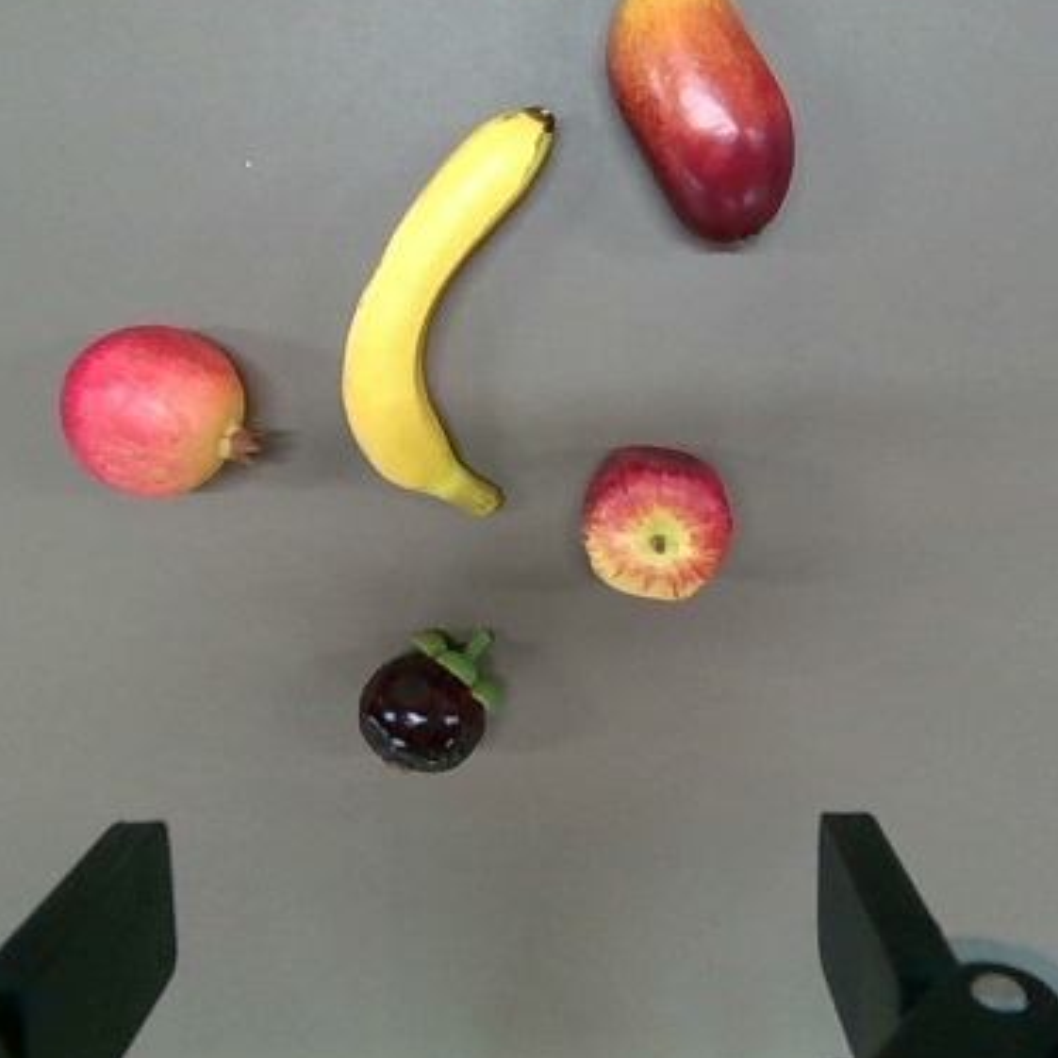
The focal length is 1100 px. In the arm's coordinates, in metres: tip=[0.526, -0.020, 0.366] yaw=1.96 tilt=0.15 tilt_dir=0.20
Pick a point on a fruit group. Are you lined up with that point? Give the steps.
Fruit group: pixel (697, 91)
Going straight down, the gripper lands at: (571, 377)
Gap right in the picture ≈ 0.055 m
Gap up in the picture ≈ 0.128 m
Picture right, in the arm's axes = (cos(yaw), sin(yaw)) = (cos(1.96), sin(1.96)) = (-0.379, 0.925)
Picture up, in the arm's axes = (-sin(yaw), cos(yaw)) = (-0.925, -0.379)
Move = gap right × picture right + gap up × picture up = 0.055 × (-0.379, 0.925) + 0.128 × (-0.925, -0.379) = (-0.139, 0.002) m
New position = tip + move = (0.526, -0.020) + (-0.139, 0.002) = (0.387, -0.018) m
Distance to move = √((-0.139)² + 0.002²) = 0.139 m
Lined up (within 0.02 m)? 0.139 ≥ 0.02, so no
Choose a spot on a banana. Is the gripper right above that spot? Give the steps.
Banana: pixel (485, 176)
Going straight down, the gripper lands at: (571, 377)
Gap right in the picture ≈ -0.035 m
Gap up in the picture ≈ 0.096 m
Picture right, in the arm's axes = (cos(yaw), sin(yaw)) = (cos(1.96), sin(1.96)) = (-0.379, 0.925)
Picture up, in the arm's axes = (-sin(yaw), cos(yaw)) = (-0.925, -0.379)
Move = gap right × picture right + gap up × picture up = -0.035 × (-0.379, 0.925) + 0.096 × (-0.925, -0.379) = (-0.076, -0.069) m
New position = tip + move = (0.526, -0.020) + (-0.076, -0.069) = (0.450, -0.089) m
Distance to move = √((-0.076)² + (-0.069)²) = 0.103 m
Lined up (within 0.02 m)? 0.103 ≥ 0.02, so no
